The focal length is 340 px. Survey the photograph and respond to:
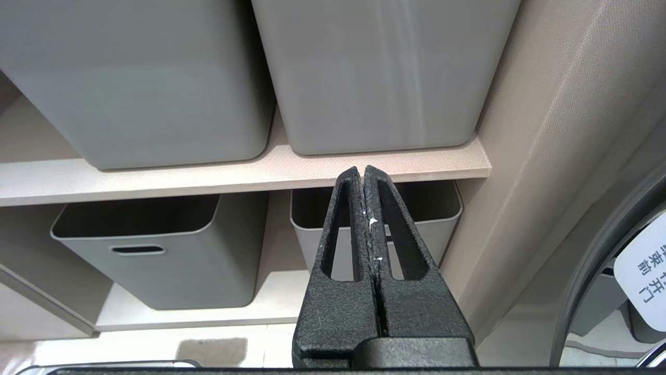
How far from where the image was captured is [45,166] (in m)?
0.439

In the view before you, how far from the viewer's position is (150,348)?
2.280 ft

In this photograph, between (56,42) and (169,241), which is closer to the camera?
(56,42)

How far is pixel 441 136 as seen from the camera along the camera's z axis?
1.292ft

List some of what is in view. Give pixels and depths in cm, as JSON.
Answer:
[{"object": "grey plastic baskets", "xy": [156, 250], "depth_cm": 52.3}]

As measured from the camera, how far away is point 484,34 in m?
0.300

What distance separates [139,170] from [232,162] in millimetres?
118

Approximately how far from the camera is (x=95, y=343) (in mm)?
709

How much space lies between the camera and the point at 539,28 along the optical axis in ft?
0.935

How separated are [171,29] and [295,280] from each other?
56.6 cm

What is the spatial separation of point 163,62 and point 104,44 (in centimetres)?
4.7

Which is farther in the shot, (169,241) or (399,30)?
(169,241)

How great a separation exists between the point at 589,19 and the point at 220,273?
586 millimetres

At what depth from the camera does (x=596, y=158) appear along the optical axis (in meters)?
0.296

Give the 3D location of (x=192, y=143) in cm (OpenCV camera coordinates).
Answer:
(-16.2, -5.1, 39.0)

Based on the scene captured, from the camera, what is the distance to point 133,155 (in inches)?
15.83

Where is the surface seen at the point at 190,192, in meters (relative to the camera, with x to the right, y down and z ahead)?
(-0.173, 0.006, 0.410)

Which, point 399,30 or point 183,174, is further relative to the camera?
point 183,174
